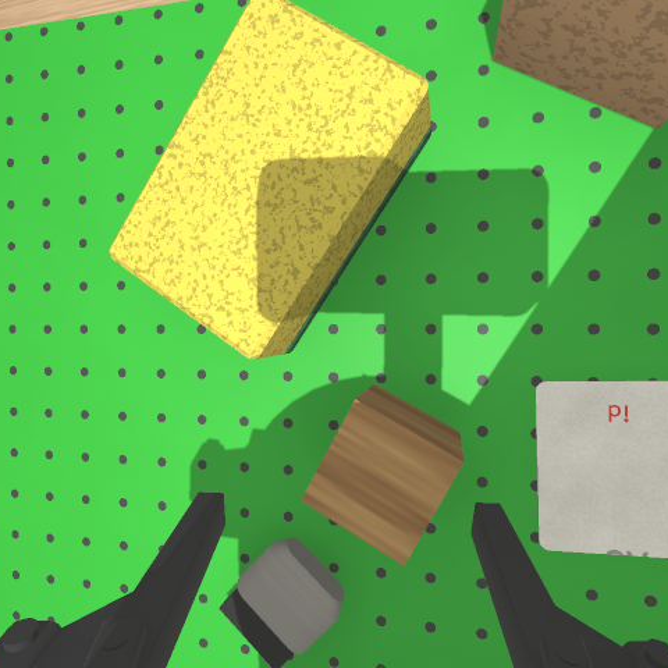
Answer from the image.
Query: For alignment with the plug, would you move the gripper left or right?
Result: left
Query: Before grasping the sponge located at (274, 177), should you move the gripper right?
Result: no
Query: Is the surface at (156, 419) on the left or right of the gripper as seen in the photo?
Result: left
